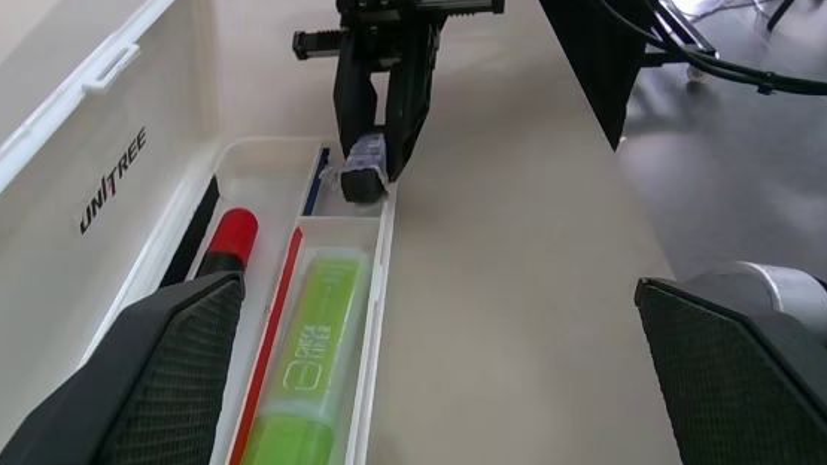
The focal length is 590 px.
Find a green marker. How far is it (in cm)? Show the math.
Position in the image: (307, 383)
Edges: (267, 386), (339, 404)
Size in pixels = sqrt((339 - 267)^2 + (404 - 386)^2) = 74 px
Actual size ≈ 2.5 cm
Depth = focal length * actual size / size in pixels = 590 * 2.5 / 74 = 19.9 cm
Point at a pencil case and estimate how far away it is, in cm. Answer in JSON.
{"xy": [105, 176], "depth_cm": 19.4}
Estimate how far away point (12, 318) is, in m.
0.152
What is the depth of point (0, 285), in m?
0.146
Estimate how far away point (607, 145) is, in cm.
31.0
